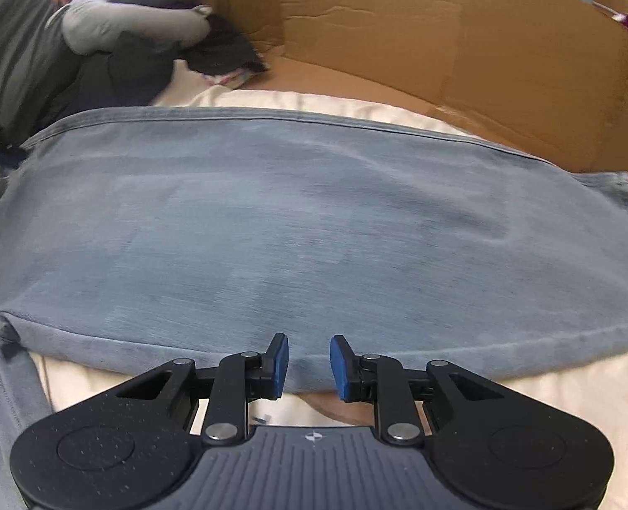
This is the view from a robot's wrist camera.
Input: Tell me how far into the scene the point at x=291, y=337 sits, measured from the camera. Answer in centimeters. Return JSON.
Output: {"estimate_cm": 17.2}
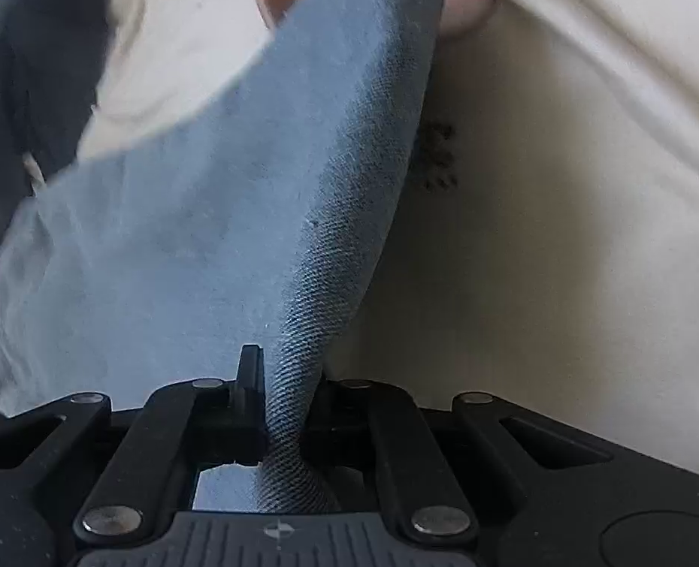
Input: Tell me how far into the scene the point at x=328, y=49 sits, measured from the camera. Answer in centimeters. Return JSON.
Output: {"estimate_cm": 14.4}
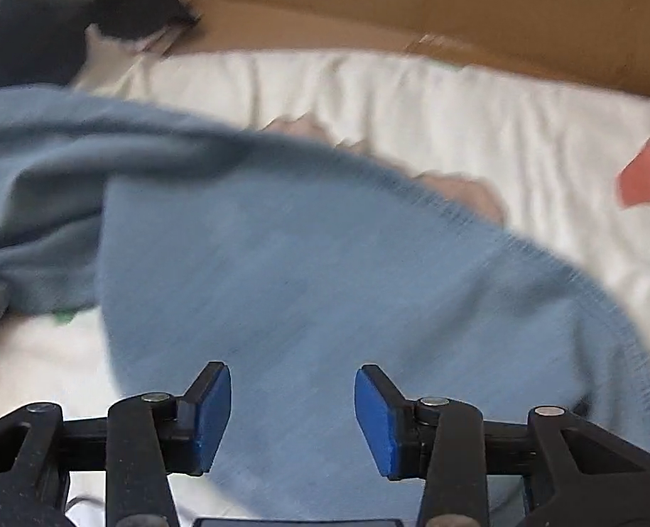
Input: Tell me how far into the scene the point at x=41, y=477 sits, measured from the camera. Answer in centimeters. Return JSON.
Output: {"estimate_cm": 6.6}
